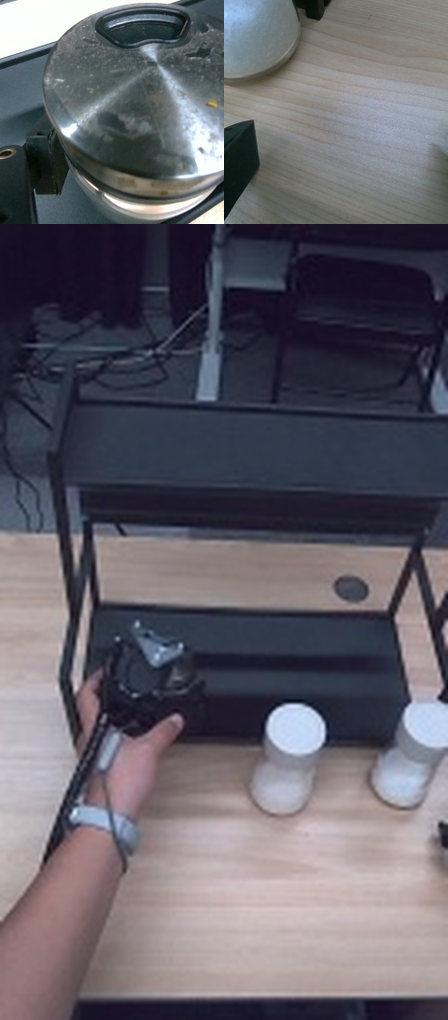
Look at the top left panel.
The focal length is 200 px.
Depth-wise, how much farther is pixel (x=50, y=156) than pixel (x=0, y=207)?
2.6 cm.
How far back from the lens is pixel (x=42, y=185)?
About 8.6 cm.
distance camera pixel (x=0, y=194)
I'd say 6.0 cm.
Along the viewing direction, how far away is pixel (x=18, y=206)?
Its depth is about 5.6 cm.
Please give distance of pixel (x=0, y=194) from pixel (x=18, y=206).
roughly 0.8 cm
Any idea how far pixel (x=0, y=207) is from pixel (x=42, y=185)?
The distance is about 3.0 cm.
